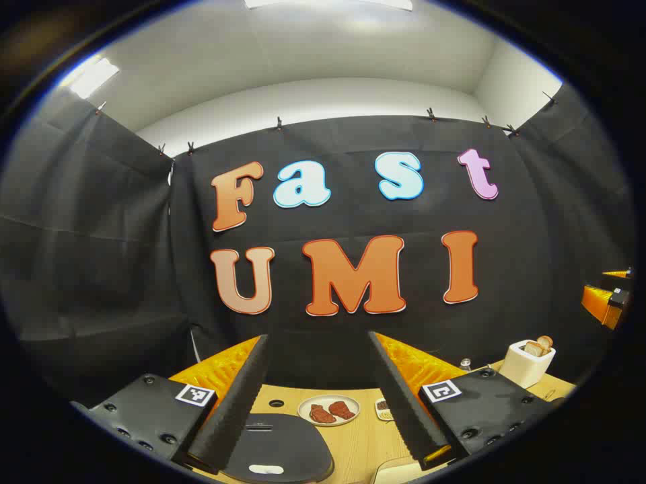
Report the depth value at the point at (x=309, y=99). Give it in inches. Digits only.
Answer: 50.9
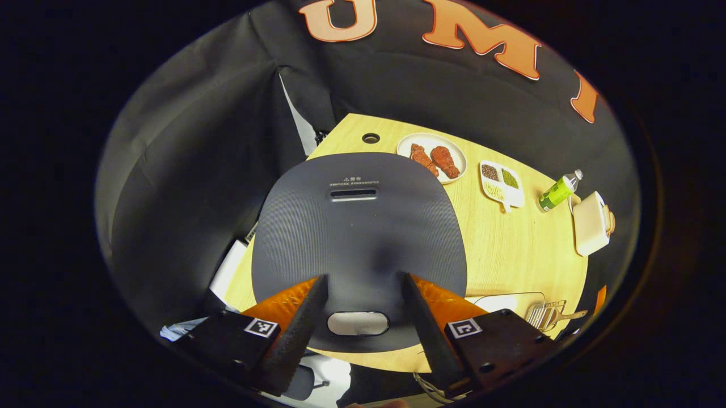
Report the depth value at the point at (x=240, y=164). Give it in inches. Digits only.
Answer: 26.0
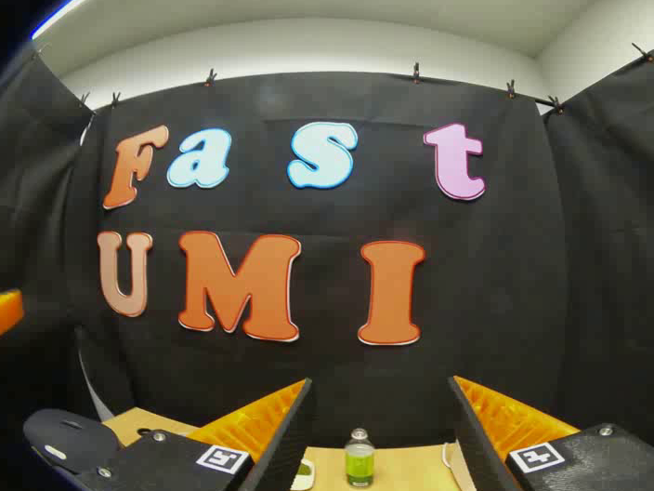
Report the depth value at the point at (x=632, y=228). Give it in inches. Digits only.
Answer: 20.3
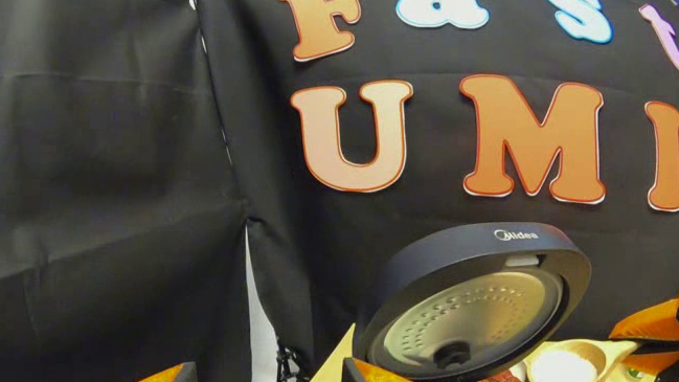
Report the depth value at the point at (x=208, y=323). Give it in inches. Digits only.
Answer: 33.8
